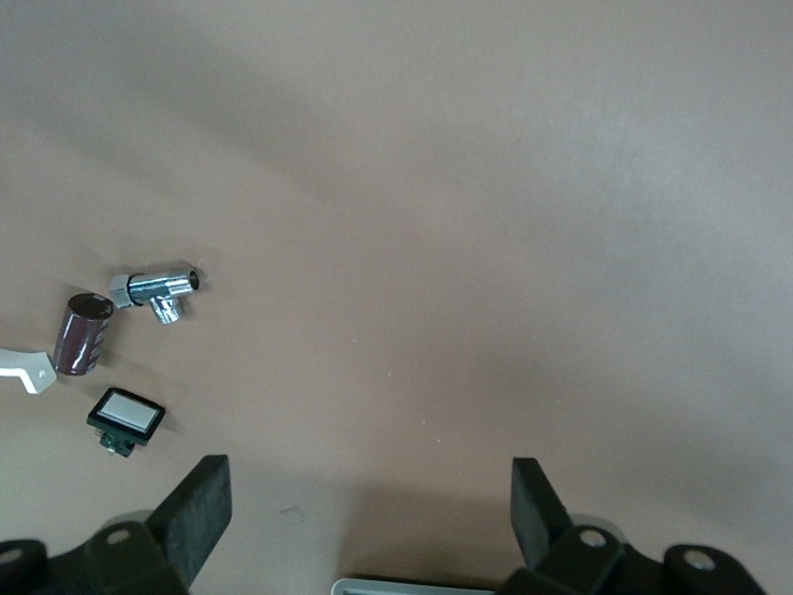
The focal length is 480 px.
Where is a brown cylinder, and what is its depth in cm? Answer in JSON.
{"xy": [89, 310], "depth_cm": 35.0}
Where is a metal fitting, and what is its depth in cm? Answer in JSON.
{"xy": [157, 290], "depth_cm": 34.1}
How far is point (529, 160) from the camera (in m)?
0.314
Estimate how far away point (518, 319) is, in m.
0.372
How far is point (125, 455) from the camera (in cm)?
42.6
